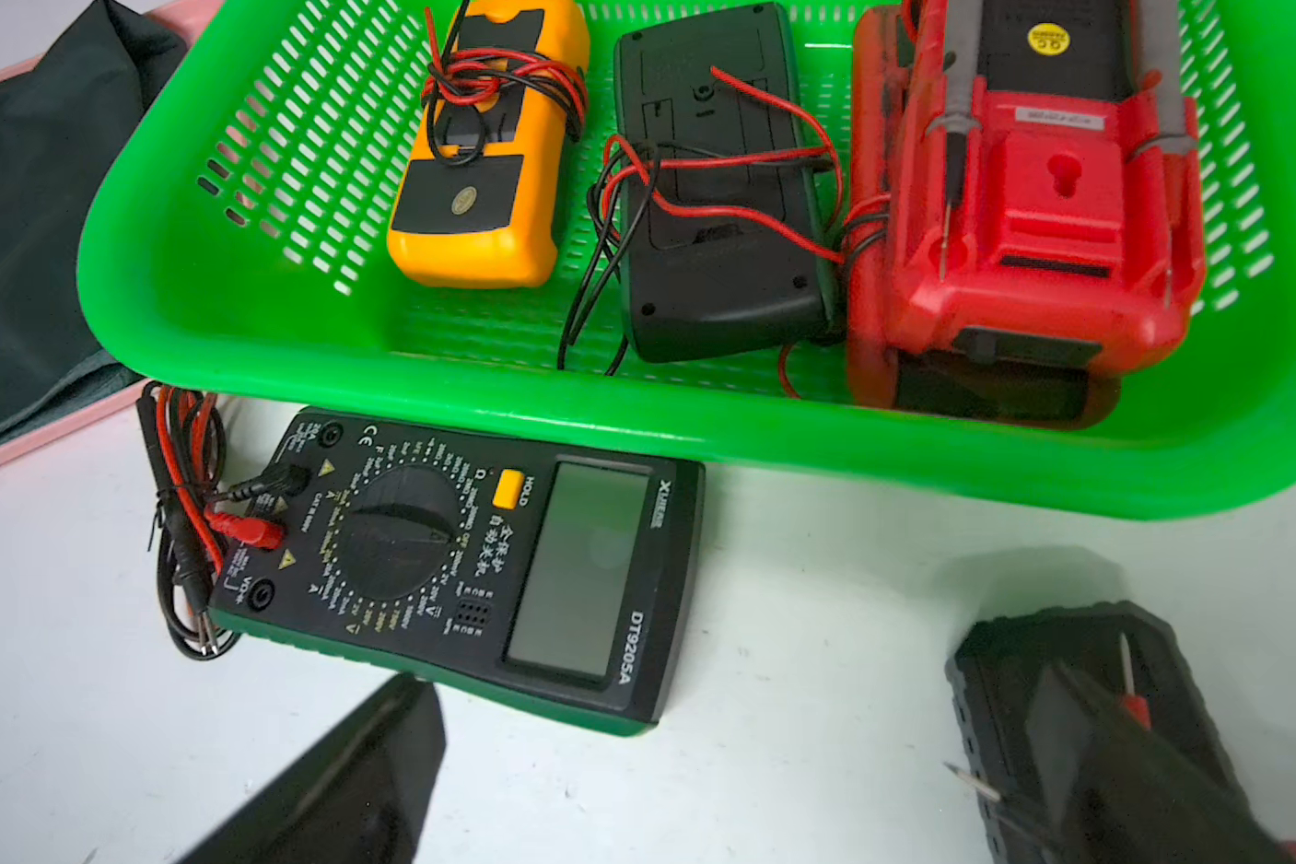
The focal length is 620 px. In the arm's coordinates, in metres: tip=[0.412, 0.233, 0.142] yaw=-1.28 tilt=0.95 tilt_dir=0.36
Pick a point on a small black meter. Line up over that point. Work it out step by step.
Small black meter: at (991, 664)
Spot straight below the gripper: (768, 702)
Gap right in the image ≈ 0.066 m
Gap up in the image ≈ 0.009 m
Image right, in the arm's axes = (cos(yaw), sin(yaw)) = (cos(-1.28), sin(-1.28)) = (0.287, -0.958)
Image up, in the arm's axes = (-sin(yaw), cos(yaw)) = (0.958, 0.287)
Move = gap right × image right + gap up × image up = 0.066 × (0.287, -0.958) + 0.009 × (0.958, 0.287) = (0.028, -0.061) m
New position = tip + move = (0.412, 0.233) + (0.028, -0.061) = (0.440, 0.172) m
Distance to move = √(0.028² + (-0.061)²) = 0.067 m
Already lined up (within 0.02 m)? 0.067 ≥ 0.02, so no
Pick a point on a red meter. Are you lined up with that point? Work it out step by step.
Red meter: at (1032, 181)
Spot straight below the gripper: (768, 702)
Gap right in the image ≈ 0.078 m
Gap up in the image ≈ 0.117 m
Image right, in the arm's axes = (cos(yaw), sin(yaw)) = (cos(-1.28), sin(-1.28)) = (0.287, -0.958)
Image up, in the arm's axes = (-sin(yaw), cos(yaw)) = (0.958, 0.287)
Move = gap right × image right + gap up × image up = 0.078 × (0.287, -0.958) + 0.117 × (0.958, 0.287) = (0.134, -0.041) m
New position = tip + move = (0.412, 0.233) + (0.134, -0.041) = (0.546, 0.192) m
Distance to move = √(0.134² + (-0.041)²) = 0.140 m
Lined up (within 0.02 m)? 0.140 ≥ 0.02, so no
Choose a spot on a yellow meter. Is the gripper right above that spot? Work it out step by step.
Yellow meter: at (485, 136)
Spot straight below the gripper: (768, 702)
Gap right in the image ≈ -0.117 m
Gap up in the image ≈ 0.201 m
Image right, in the arm's axes = (cos(yaw), sin(yaw)) = (cos(-1.28), sin(-1.28)) = (0.287, -0.958)
Image up, in the arm's axes = (-sin(yaw), cos(yaw)) = (0.958, 0.287)
Move = gap right × image right + gap up × image up = -0.117 × (0.287, -0.958) + 0.201 × (0.958, 0.287) = (0.159, 0.170) m
New position = tip + move = (0.412, 0.233) + (0.159, 0.170) = (0.571, 0.403) m
Distance to move = √(0.159² + 0.170²) = 0.233 m
Lined up (within 0.02 m)? 0.233 ≥ 0.02, so no
